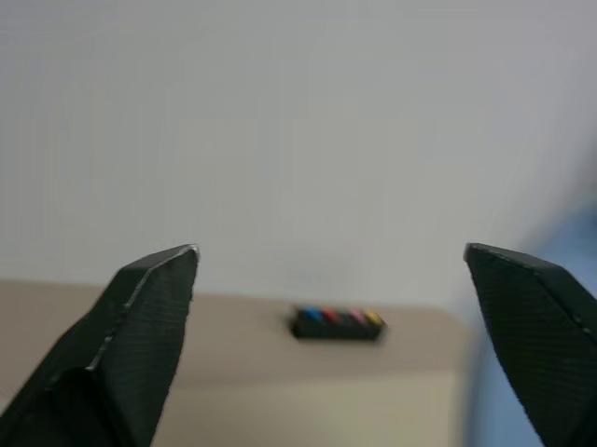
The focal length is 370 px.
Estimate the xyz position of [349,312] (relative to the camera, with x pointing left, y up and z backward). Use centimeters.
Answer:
(-9.0, -15.4, -65.2)

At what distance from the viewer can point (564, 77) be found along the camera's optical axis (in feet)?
2.644

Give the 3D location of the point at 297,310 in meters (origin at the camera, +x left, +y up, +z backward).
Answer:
(0.002, -0.139, -0.604)

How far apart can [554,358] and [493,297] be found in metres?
0.022

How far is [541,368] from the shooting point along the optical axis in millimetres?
70

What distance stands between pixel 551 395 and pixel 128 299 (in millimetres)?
80

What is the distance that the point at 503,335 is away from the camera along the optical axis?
0.275 feet

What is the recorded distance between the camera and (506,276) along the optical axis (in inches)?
3.23

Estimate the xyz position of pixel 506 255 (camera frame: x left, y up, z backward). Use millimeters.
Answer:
(-48, -7, -84)

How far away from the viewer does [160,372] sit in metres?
0.074

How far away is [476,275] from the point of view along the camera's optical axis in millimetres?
96

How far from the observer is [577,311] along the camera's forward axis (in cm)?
6.4

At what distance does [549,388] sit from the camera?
6.8 cm

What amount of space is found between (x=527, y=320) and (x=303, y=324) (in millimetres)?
534

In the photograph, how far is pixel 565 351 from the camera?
0.211 feet
